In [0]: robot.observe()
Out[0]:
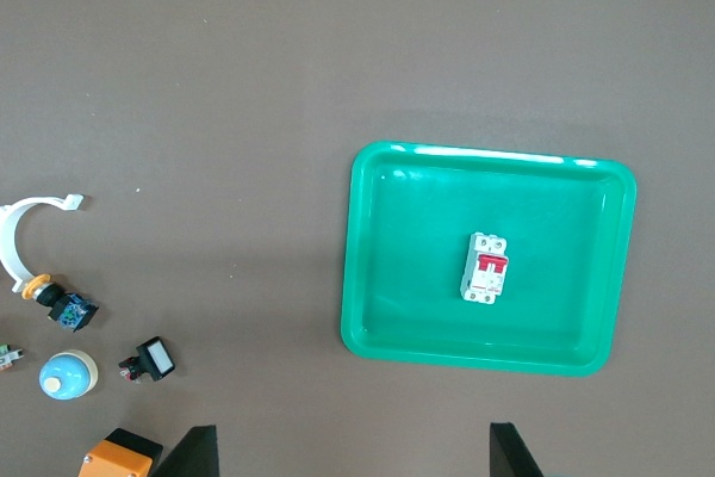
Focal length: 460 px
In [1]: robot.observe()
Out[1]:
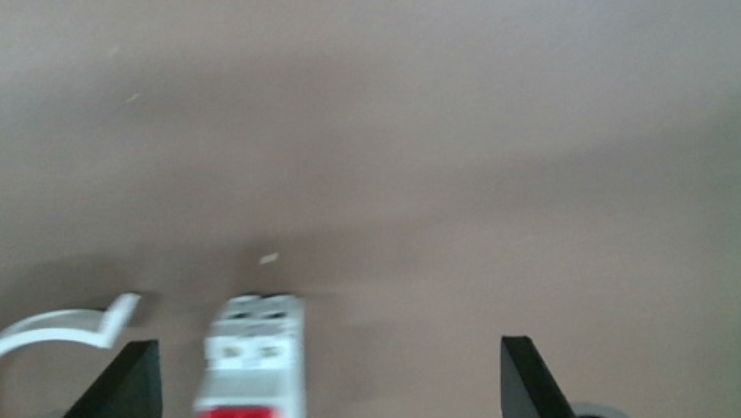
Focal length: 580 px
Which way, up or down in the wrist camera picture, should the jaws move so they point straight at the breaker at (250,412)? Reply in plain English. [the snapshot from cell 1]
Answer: Go down.
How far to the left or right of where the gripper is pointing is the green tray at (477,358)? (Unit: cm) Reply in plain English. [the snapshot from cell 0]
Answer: 12.9 centimetres right, more or less.
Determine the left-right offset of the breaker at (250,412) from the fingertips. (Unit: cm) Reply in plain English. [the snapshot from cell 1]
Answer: It comes to 3.8 centimetres left.
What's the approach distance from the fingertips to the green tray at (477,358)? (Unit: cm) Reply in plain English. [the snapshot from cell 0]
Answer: Approximately 39.3 centimetres.
